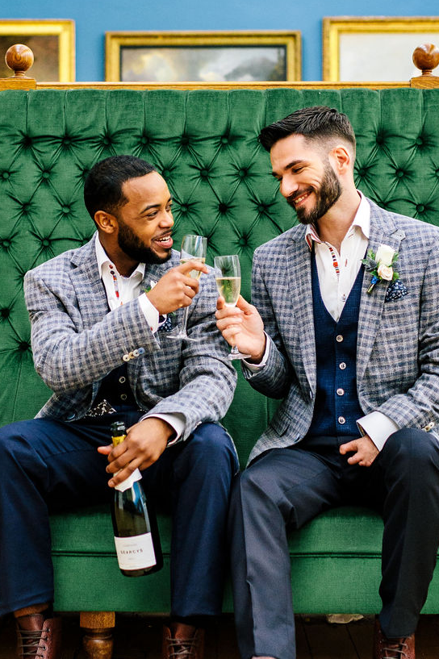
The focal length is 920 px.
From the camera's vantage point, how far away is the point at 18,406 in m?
2.75

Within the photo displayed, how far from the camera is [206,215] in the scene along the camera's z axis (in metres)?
2.88

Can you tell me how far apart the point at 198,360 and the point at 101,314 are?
0.28 meters

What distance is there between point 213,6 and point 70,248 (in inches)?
249

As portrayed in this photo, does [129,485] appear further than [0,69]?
No

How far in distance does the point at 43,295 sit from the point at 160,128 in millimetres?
787

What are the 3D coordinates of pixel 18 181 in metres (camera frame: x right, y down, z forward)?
(-0.63, -0.47, 2.86)

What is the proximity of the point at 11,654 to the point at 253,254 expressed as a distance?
4.15 ft

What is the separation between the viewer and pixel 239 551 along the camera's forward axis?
6.61 ft

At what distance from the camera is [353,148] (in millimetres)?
2419

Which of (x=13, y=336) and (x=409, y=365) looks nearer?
(x=409, y=365)

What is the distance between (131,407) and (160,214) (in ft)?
1.68

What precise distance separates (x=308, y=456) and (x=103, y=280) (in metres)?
0.70

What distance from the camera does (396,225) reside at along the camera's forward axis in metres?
2.41

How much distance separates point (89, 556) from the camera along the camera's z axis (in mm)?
2246

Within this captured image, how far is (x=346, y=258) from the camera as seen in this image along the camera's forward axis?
2384 mm

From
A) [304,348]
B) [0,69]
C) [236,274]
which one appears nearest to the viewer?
[236,274]

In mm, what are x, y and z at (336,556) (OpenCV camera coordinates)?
(273, 533, 2245)

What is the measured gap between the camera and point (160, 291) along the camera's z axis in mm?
2154

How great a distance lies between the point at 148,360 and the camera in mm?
2378

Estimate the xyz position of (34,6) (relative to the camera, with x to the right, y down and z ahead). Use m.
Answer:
(-1.74, -3.04, 8.46)

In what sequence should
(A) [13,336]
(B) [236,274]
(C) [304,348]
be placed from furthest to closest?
(A) [13,336] → (C) [304,348] → (B) [236,274]

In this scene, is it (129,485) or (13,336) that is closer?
(129,485)
